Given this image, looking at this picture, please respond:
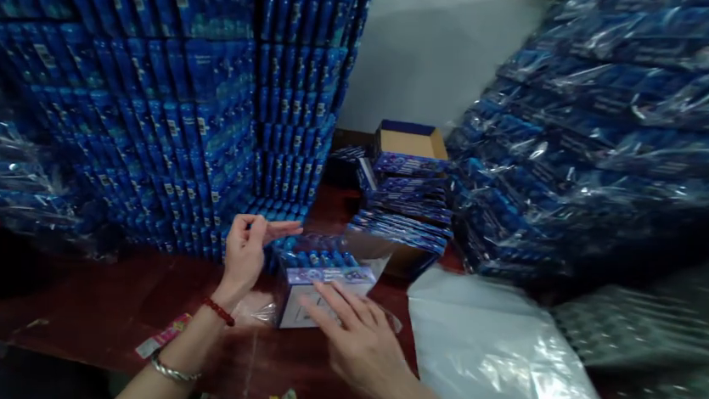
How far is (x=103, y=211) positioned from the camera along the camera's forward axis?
1.272ft

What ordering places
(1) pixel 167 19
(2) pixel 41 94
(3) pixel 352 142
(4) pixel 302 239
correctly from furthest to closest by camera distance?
(3) pixel 352 142
(4) pixel 302 239
(2) pixel 41 94
(1) pixel 167 19

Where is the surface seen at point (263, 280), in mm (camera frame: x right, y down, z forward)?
(-178, 216, 506)

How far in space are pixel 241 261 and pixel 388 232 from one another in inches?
13.32

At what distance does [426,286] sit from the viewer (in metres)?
0.60

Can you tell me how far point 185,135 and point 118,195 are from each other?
20.9 centimetres

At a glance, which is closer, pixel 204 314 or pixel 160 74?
pixel 160 74

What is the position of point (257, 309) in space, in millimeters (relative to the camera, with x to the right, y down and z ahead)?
(-178, 276, 474)

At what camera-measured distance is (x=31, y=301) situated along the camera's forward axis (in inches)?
12.92

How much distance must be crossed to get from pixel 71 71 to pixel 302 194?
43.4 centimetres

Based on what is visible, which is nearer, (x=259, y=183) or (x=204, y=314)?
(x=204, y=314)

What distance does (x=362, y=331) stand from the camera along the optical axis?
0.921ft

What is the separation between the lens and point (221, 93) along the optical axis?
28.8 cm

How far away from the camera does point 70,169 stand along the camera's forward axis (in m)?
0.30

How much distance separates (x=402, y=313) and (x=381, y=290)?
0.227 feet

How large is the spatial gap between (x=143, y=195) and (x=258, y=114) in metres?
0.26

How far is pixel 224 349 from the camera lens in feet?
1.27

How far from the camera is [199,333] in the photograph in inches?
9.81

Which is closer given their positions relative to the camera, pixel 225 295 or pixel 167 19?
pixel 167 19

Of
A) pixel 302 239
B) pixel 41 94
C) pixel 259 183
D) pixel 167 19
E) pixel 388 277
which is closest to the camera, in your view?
pixel 167 19

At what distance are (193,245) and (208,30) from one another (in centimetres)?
44.5

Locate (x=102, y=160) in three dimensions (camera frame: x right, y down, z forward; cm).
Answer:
(-34.4, -7.3, 29.4)

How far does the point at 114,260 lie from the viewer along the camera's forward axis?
1.383ft
